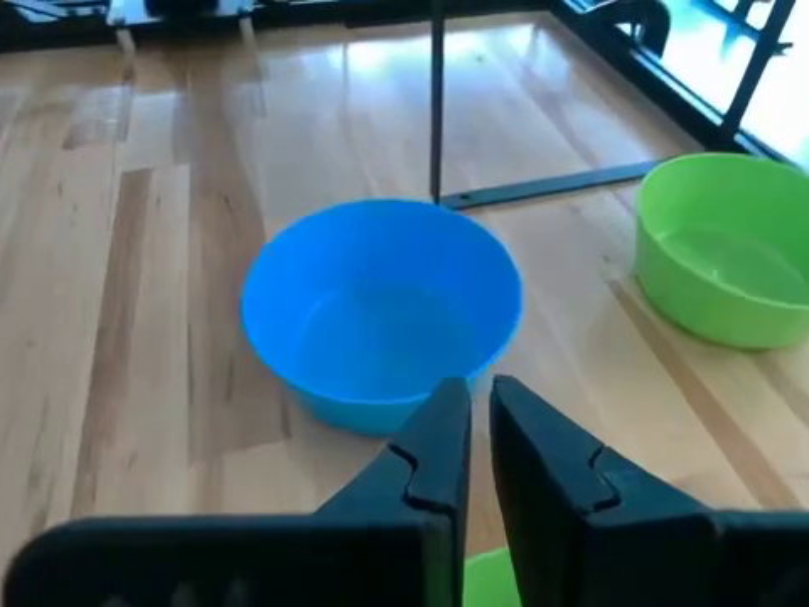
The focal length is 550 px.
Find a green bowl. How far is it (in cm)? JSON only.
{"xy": [764, 253], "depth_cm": 31.9}
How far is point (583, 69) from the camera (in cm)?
49.2
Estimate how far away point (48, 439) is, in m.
0.236
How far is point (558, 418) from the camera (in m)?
0.083
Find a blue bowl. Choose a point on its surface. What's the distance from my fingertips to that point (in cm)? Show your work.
Where the fingertips would meet: at (483, 399), depth ≈ 10.9 cm
Blue bowl: at (381, 294), depth ≈ 29.2 cm
Forward = object depth - fingertip depth = 29.2 - 10.9 = 18.3 cm
Right of the fingertips ≈ -3.7 cm
Down from the fingertips ≈ -2.5 cm
Distance = √(forward² + right² + down²) = √(18.3² + (-3.7)² + (-2.5)²) = 18.8 cm
